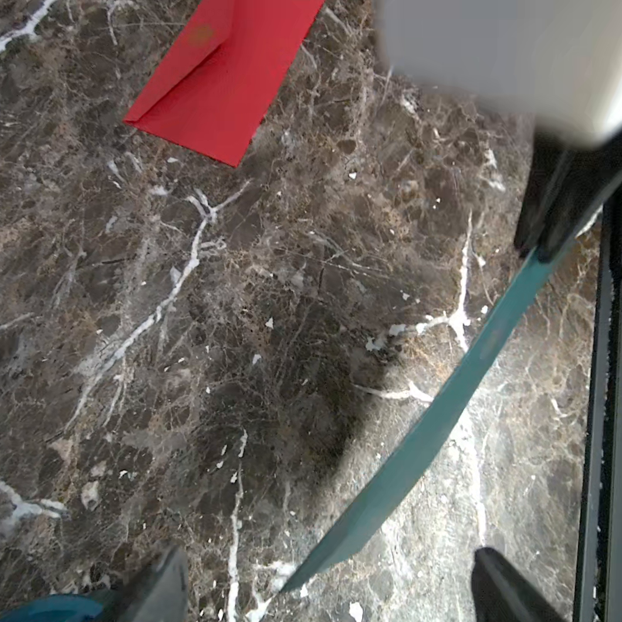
How far should the fingers shift up or down, in the wrist frame, to be in line with the red envelope? Up by 116 millimeters.
distance left right from fingers to the red envelope? Left by 101 millimeters.
How far ahead of the fingertips, in the direction they point, is the red envelope? Around 362 millimeters.
